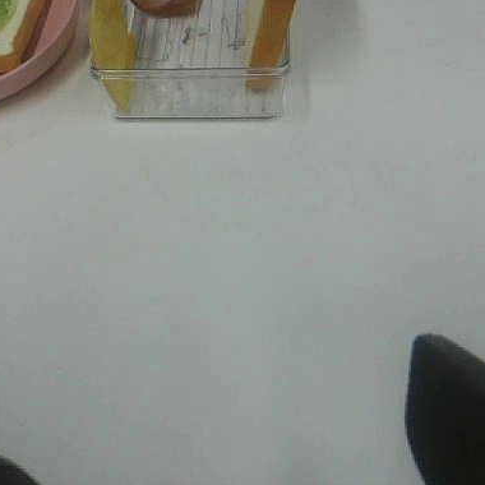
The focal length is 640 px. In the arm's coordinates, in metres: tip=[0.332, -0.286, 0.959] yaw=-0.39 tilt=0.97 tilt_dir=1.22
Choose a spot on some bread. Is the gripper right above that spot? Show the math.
Bread: pixel (4, 51)
Where the gripper would land: below the picture
Error right in the picture ~ -0.138 m
Error up in the picture ~ 0.326 m
Picture right, in the arm's axes = (cos(yaw), sin(yaw)) = (cos(-0.39), sin(-0.39)) = (0.925, -0.380)
Picture up, in the arm's axes = (-sin(yaw), cos(yaw)) = (0.380, 0.925)
Move = error right * picture right + error up * picture up = -0.138 * (0.925, -0.380) + 0.326 * (0.380, 0.925) = (-0.004, 0.354) m
New position = tip + move = (0.332, -0.286) + (-0.004, 0.354) = (0.328, 0.068) m
Distance to move = sqrt((-0.004)**2 + 0.354**2) = 0.354 m
Lined up (within 0.02 m)? 0.354 >= 0.02, so no
